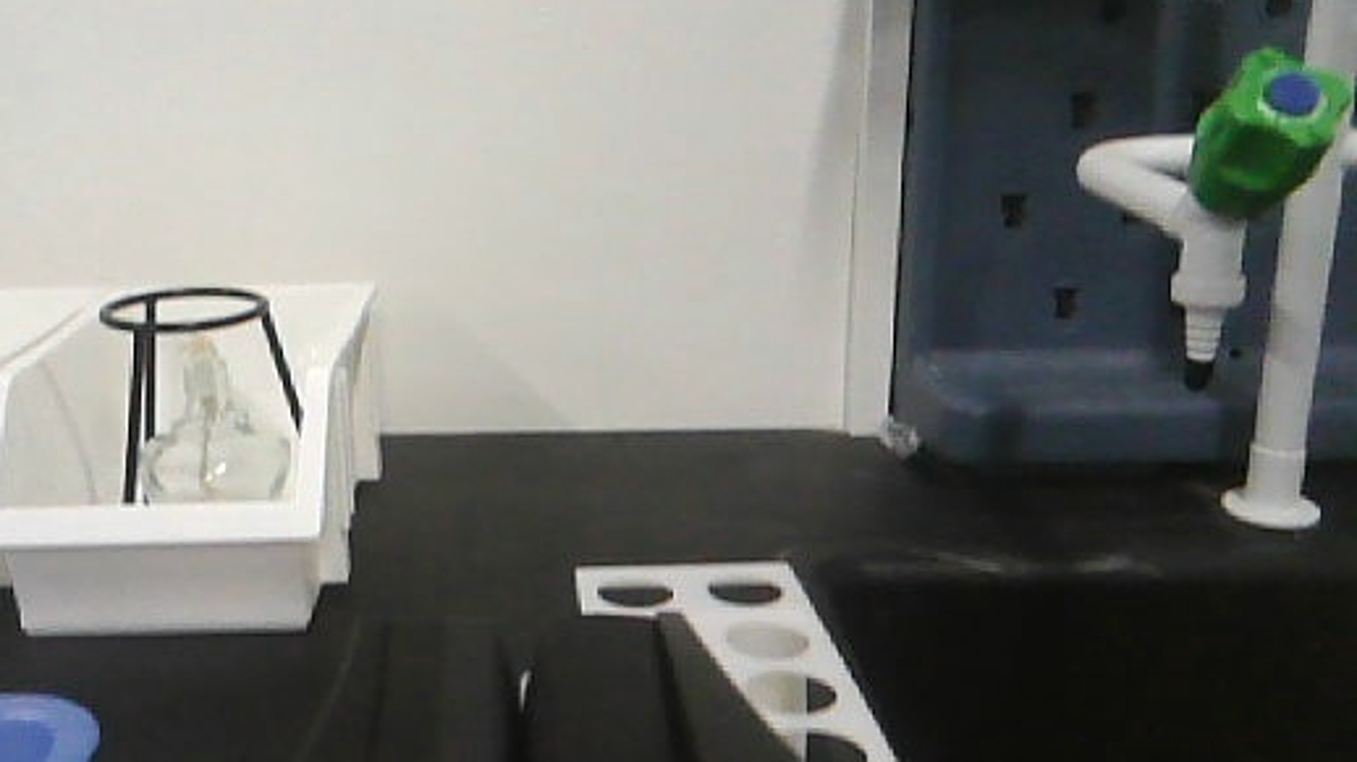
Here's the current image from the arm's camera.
which one is more distant the white rack or the green-capped tap
It's the green-capped tap.

Determine whether the green-capped tap is wider than 3.7 inches.
Nope.

Distance between the white rack and the green-capped tap please
Report lengths in inches.
Best guess: 10 inches.

